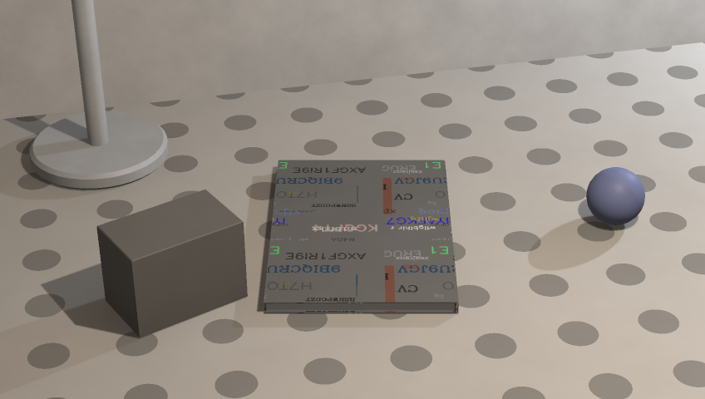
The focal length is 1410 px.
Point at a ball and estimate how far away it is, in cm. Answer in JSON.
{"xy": [615, 195], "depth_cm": 102.1}
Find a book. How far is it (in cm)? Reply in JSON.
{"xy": [361, 238], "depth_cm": 101.6}
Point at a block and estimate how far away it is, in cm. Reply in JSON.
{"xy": [173, 262], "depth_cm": 92.1}
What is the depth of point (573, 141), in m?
1.156
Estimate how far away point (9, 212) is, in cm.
106.8
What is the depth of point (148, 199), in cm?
108.4
